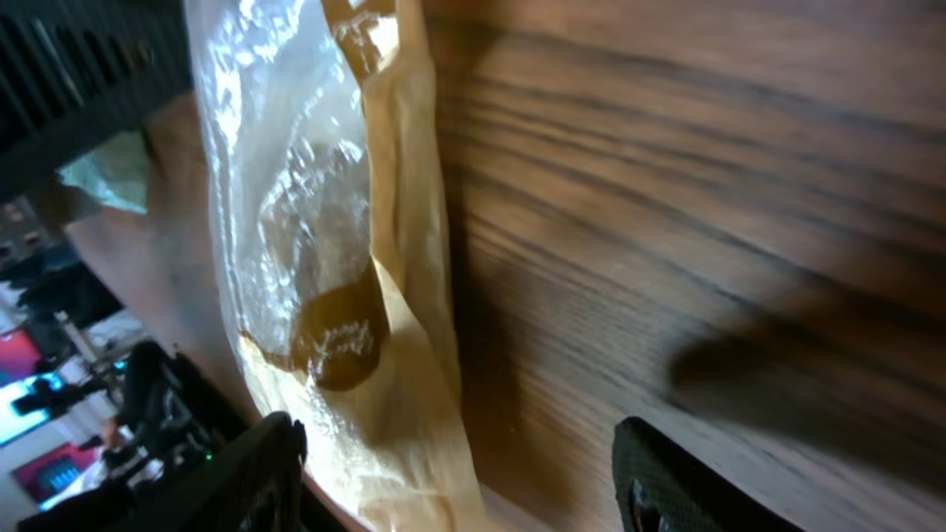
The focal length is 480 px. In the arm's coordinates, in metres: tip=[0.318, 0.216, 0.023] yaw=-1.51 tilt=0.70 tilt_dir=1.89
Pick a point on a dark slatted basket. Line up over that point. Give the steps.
Dark slatted basket: at (93, 52)
Going straight down, the gripper lands at: (555, 348)
Offset right in the picture ≈ -0.122 m
Offset up in the picture ≈ 0.059 m
Picture right, in the arm's axes = (cos(yaw), sin(yaw)) = (cos(-1.51), sin(-1.51)) = (0.061, -0.998)
Picture up, in the arm's axes = (-sin(yaw), cos(yaw)) = (0.998, 0.061)
Move = offset right × picture right + offset up × picture up = -0.122 × (0.061, -0.998) + 0.059 × (0.998, 0.061) = (0.051, 0.125) m
Goal = tip + move = (0.318, 0.216) + (0.051, 0.125) = (0.369, 0.341) m
Length of the move = √(0.051² + 0.125²) = 0.135 m
Lined up before the move (within 0.02 m)? 0.135 ≥ 0.02, so no
